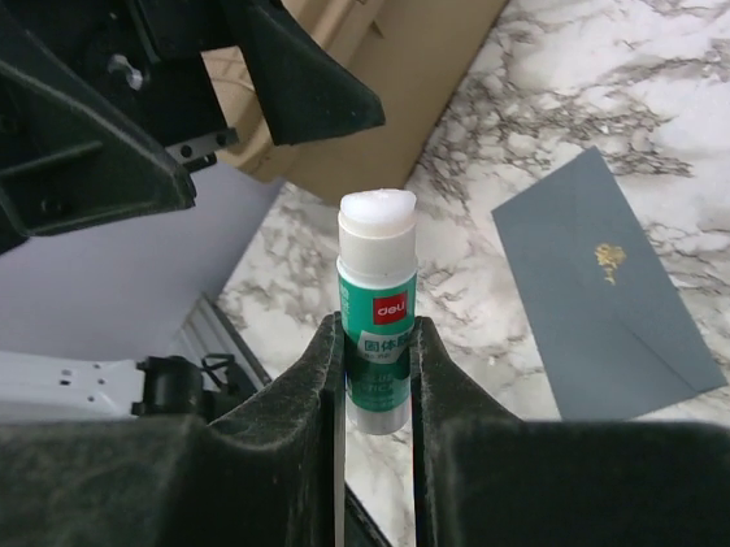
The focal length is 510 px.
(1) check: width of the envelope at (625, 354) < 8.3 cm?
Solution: No
